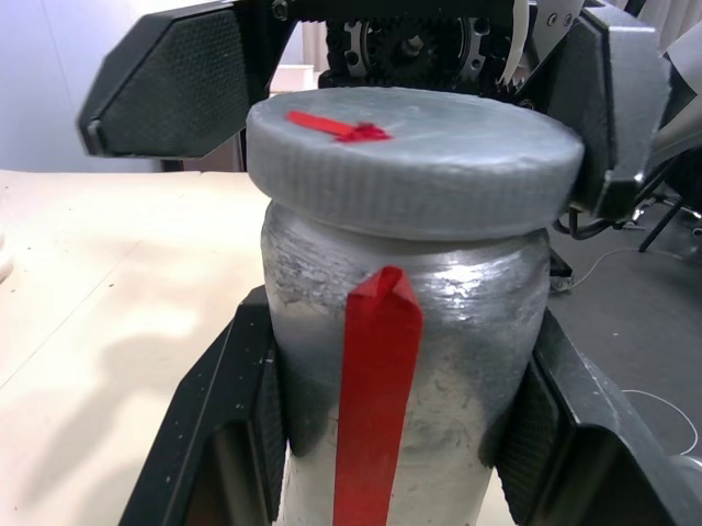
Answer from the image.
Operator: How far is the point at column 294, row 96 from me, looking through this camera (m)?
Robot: It's roughly 0.069 m from the lens.
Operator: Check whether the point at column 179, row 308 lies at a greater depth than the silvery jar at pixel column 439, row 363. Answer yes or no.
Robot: yes
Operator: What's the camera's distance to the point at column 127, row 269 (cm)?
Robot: The point at column 127, row 269 sits about 44.4 cm away.
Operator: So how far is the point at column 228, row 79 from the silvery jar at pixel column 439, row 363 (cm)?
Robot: About 7.1 cm, straight-line.
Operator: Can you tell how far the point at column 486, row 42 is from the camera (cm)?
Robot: The camera is 11.7 cm from the point at column 486, row 42.
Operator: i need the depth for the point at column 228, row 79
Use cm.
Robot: Approximately 9.0 cm.
